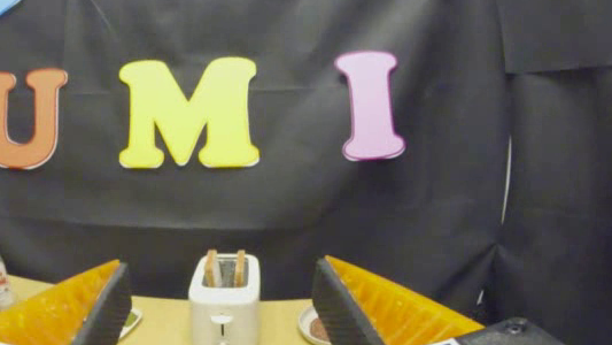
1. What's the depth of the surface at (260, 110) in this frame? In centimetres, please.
Roughly 92.9 cm from the viewpoint.
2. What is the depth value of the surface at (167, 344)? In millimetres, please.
About 632 mm from the camera.
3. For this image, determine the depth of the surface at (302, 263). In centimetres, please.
97.3 cm or so.
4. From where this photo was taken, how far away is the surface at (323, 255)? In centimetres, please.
I'd estimate 98.1 cm.
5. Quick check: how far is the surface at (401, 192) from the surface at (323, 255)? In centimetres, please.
~28.4 cm
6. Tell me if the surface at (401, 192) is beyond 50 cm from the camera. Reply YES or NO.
YES.
